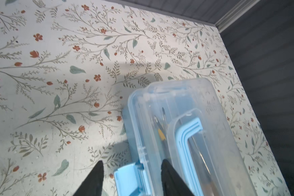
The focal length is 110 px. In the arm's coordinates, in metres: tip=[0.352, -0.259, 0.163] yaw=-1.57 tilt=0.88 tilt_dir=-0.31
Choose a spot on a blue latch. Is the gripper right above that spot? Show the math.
Blue latch: at (128, 180)
Where the gripper would land: (104, 156)
Gap right in the picture ≈ 0.033 m
Gap up in the picture ≈ -0.032 m
Picture right, in the arm's axes = (cos(yaw), sin(yaw)) = (cos(-1.57), sin(-1.57)) = (0.001, -1.000)
Picture up, in the arm's axes = (-sin(yaw), cos(yaw)) = (1.000, 0.001)
Move = gap right × picture right + gap up × picture up = 0.033 × (0.001, -1.000) + (-0.032) × (1.000, 0.001) = (-0.032, -0.033) m
New position = tip + move = (0.352, -0.259) + (-0.032, -0.033) = (0.320, -0.292) m
Distance to move = √((-0.032)² + (-0.033)²) = 0.046 m
Lined up (within 0.02 m)? 0.046 ≥ 0.02, so no
